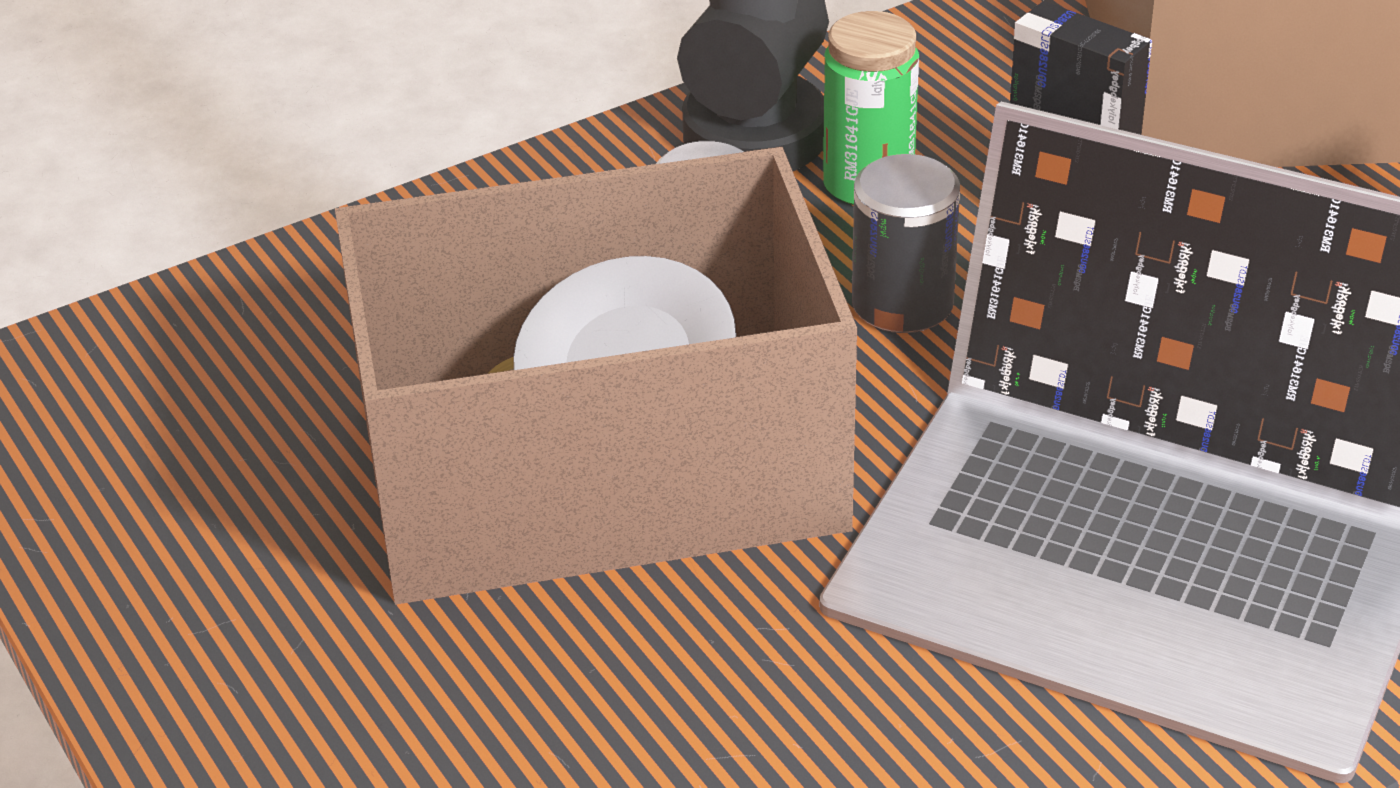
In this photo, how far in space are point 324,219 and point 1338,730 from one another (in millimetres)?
862

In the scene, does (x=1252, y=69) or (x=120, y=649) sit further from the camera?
(x=1252, y=69)

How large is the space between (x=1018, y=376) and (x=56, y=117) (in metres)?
1.824

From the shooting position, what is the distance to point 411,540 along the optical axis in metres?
1.520

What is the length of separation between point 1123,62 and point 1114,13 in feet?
0.923

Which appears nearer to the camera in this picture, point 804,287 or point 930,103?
point 804,287

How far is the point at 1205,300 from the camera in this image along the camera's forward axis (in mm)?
1580

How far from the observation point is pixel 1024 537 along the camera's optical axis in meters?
1.567

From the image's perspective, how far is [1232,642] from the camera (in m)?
1.493

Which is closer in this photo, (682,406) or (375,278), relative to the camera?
(682,406)

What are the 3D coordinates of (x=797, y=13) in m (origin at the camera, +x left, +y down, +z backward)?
(-0.074, -0.290, -1.860)

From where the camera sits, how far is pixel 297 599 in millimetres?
1558

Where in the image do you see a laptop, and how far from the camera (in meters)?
[1161,446], 1.627 meters

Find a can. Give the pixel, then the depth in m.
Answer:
(905, 242), 1.694 m

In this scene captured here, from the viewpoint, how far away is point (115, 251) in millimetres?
2892

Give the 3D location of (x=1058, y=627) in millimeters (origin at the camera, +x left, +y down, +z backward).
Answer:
(-221, 144, -1506)

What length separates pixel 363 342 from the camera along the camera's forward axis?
4.872 ft

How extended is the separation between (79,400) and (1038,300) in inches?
26.43

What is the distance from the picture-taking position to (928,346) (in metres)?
1.739
